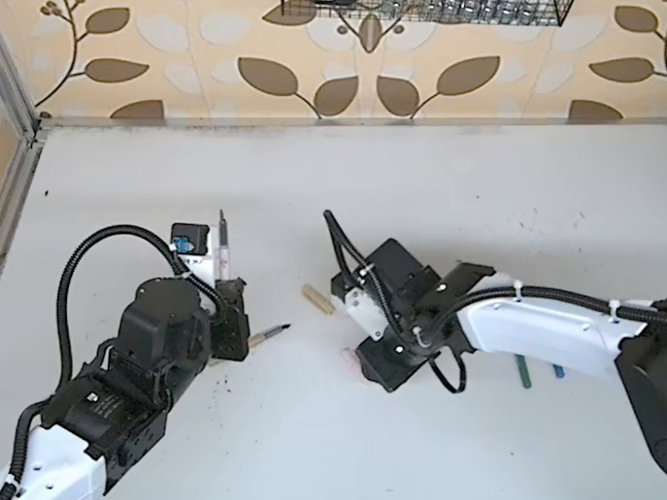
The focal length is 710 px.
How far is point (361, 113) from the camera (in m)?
1.249
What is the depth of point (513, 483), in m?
0.865
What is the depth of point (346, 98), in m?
1.227
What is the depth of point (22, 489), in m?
0.509
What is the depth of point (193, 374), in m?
0.664
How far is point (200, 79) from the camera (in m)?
1.196
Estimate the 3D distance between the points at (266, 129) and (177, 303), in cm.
65.6
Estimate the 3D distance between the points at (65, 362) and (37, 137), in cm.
69.3
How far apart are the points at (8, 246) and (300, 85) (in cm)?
52.6
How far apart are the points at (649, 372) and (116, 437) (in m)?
0.397
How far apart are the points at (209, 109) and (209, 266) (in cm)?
58.3
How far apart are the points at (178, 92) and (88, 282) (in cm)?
56.7
